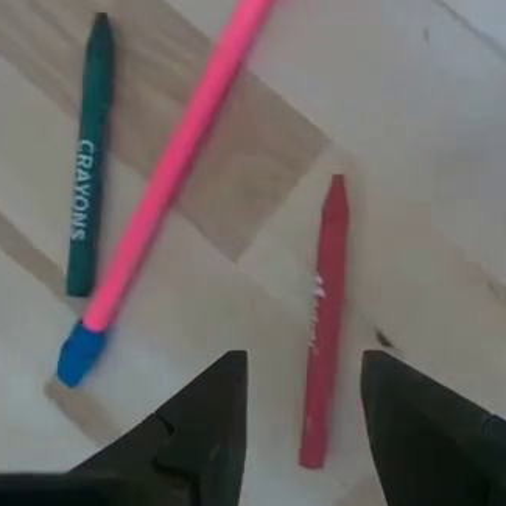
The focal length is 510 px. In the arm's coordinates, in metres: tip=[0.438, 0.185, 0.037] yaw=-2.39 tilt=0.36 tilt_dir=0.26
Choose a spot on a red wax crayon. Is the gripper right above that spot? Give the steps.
Red wax crayon: at (321, 318)
Going straight down, the gripper lands at: (338, 319)
Offset right in the picture ≈ -0.006 m
Offset up in the picture ≈ 0.000 m
Picture right, in the arm's axes = (cos(yaw), sin(yaw)) = (cos(-2.39), sin(-2.39)) = (-0.731, -0.683)
Picture up, in the arm's axes = (-sin(yaw), cos(yaw)) = (0.683, -0.731)
Move = offset right × picture right + offset up × picture up = -0.006 × (-0.731, -0.683) + 0.000 × (0.683, -0.731) = (0.004, 0.004) m
New position = tip + move = (0.438, 0.185) + (0.004, 0.004) = (0.442, 0.189) m
Distance to move = √(0.004² + 0.004²) = 0.006 m
Lined up (within 0.02 m)? 0.006 < 0.02, so yes
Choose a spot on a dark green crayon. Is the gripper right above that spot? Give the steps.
Dark green crayon: at (84, 156)
Going straight down, the gripper lands at: (338, 319)
Offset right in the picture ≈ -0.079 m
Offset up in the picture ≈ 0.047 m
Picture right, in the arm's axes = (cos(yaw), sin(yaw)) = (cos(-2.39), sin(-2.39)) = (-0.731, -0.683)
Picture up, in the arm's axes = (-sin(yaw), cos(yaw)) = (0.683, -0.731)
Move = offset right × picture right + offset up × picture up = -0.079 × (-0.731, -0.683) + 0.047 × (0.683, -0.731) = (0.090, 0.020) m
New position = tip + move = (0.438, 0.185) + (0.090, 0.020) = (0.528, 0.205) m
Distance to move = √(0.090² + 0.020²) = 0.092 m
Lined up (within 0.02 m)? 0.092 ≥ 0.02, so no
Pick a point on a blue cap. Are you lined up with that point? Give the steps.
Blue cap: at (80, 355)
Going straight down, the gripper lands at: (338, 319)
Offset right in the picture ≈ -0.085 m
Offset up in the picture ≈ -0.018 m
Picture right, in the arm's axes = (cos(yaw), sin(yaw)) = (cos(-2.39), sin(-2.39)) = (-0.731, -0.683)
Picture up, in the arm's axes = (-sin(yaw), cos(yaw)) = (0.683, -0.731)
Move = offset right × picture right + offset up × picture up = -0.085 × (-0.731, -0.683) + (-0.018) × (0.683, -0.731) = (0.050, 0.071) m
New position = tip + move = (0.438, 0.185) + (0.050, 0.071) = (0.488, 0.256) m
Distance to move = √(0.050² + 0.071²) = 0.087 m
Lined up (within 0.02 m)? 0.087 ≥ 0.02, so no
